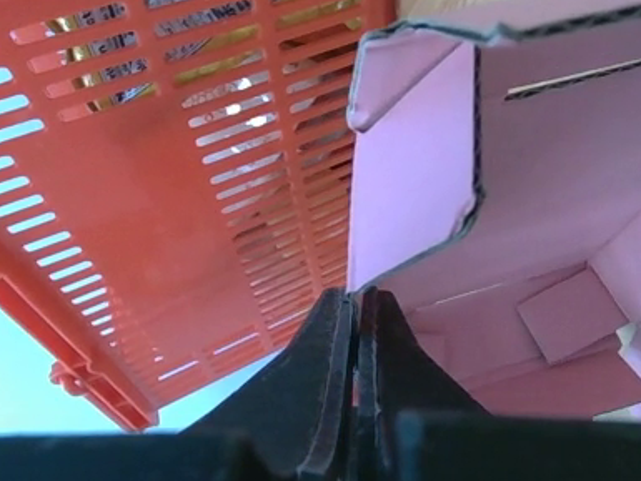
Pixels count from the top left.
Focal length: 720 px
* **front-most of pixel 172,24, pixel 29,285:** Pixel 172,24
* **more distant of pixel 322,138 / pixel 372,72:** Pixel 322,138
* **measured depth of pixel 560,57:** 0.104 m
